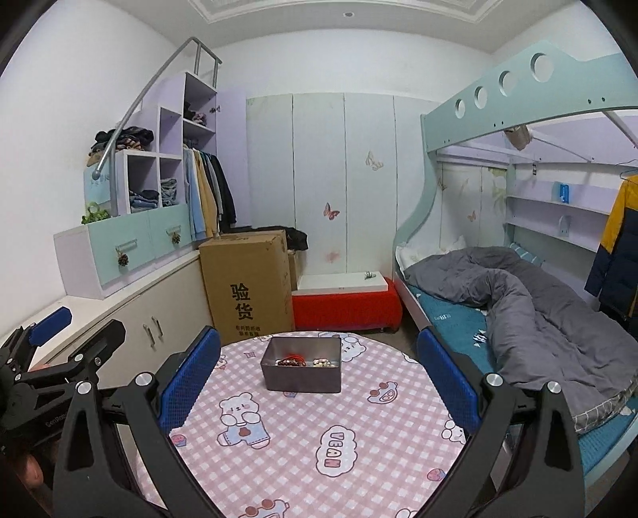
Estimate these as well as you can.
1. Along the viewing direction, how far away is the spot at pixel 480,233? Report lengths in m. Answer in JSON.
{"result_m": 1.84}
2. What's the distance from my viewpoint to the grey metal box at pixel 302,371? Report lengths in m. Answer in JSON.
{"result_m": 0.40}
3. If you measured straight from the spot at pixel 394,55 to the grey metal box at pixel 302,371 with a ruler, what would you get? Report lengths in m. Answer in JSON.
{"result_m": 2.32}
4. Is it more than 0.8 metres from the camera to the spot at pixel 394,55? Answer in JSON.
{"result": true}
5. Between the spot at pixel 126,135 and the spot at pixel 275,73, which is at greater depth? Answer in JSON.
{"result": "spot at pixel 275,73"}
6. Which one is deeper in the image, the spot at pixel 173,435 or the spot at pixel 444,86? Answer in JSON.
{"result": "spot at pixel 444,86"}
